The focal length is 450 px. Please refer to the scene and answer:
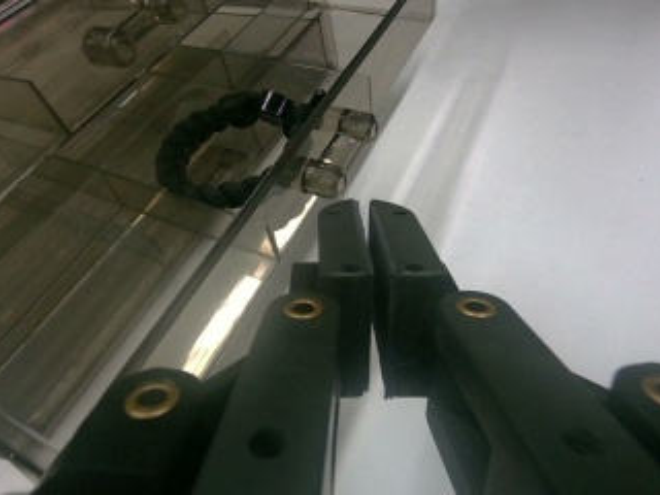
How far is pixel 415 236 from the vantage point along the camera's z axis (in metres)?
0.09

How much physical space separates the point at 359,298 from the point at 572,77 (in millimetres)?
206

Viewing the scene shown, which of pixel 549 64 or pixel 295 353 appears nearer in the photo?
pixel 295 353

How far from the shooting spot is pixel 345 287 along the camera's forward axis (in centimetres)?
8.1

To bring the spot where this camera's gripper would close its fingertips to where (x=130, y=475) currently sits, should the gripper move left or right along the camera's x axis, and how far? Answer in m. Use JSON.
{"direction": "left", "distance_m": 0.032}

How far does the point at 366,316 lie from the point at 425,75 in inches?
7.87

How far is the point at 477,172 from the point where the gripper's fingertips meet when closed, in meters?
0.10

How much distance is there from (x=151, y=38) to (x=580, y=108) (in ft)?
0.61

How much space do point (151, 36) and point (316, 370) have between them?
12.6 cm

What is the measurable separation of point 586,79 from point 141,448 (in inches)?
9.81

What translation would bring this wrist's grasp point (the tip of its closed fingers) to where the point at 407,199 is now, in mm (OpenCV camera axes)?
(23, -23, 79)

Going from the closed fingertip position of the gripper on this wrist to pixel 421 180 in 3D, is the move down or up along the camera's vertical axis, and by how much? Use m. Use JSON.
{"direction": "up", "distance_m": 0.031}

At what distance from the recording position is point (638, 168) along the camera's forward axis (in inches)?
7.08

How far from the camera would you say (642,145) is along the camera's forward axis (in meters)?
0.19

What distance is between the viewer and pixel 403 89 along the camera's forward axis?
0.24m

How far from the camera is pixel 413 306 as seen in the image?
0.08m

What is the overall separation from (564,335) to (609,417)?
102mm

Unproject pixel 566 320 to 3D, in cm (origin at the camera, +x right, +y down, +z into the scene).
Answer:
(7.8, 2.4, 14.6)

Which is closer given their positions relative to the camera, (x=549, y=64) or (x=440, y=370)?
(x=440, y=370)

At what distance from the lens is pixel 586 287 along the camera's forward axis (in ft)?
0.50

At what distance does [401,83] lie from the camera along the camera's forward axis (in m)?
0.24

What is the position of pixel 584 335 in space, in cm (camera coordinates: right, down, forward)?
(8.2, 2.8, 14.2)

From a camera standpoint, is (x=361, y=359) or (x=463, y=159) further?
(x=463, y=159)

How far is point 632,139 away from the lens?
0.19 meters

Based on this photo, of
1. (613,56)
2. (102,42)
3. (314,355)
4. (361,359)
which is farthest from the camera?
(613,56)

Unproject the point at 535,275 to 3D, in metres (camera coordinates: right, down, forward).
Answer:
(0.073, 0.010, 0.158)

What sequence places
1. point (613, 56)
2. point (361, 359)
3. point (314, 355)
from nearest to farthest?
point (314, 355), point (361, 359), point (613, 56)
